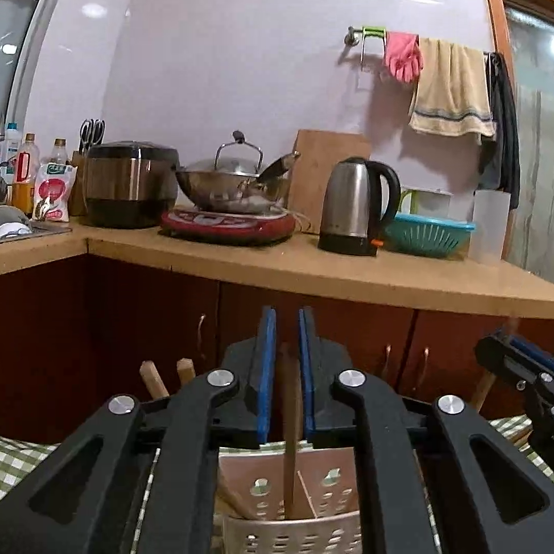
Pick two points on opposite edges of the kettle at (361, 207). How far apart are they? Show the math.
True size: about 17.6 cm
Edge pixels: (323, 199), (395, 214)
Size in pixels = sqrt((395 - 323)^2 + (214 - 199)^2) = 74 px
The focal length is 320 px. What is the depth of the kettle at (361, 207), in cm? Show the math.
Depth = focal length * true size / size in pixels = 320 * 17.6 / 74 = 76.1 cm
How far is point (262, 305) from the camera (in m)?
0.574
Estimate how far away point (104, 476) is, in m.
0.041
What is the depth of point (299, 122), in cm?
107.7
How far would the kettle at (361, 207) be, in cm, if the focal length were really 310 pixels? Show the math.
Depth = focal length * true size / size in pixels = 310 * 17.6 / 74 = 73.7 cm
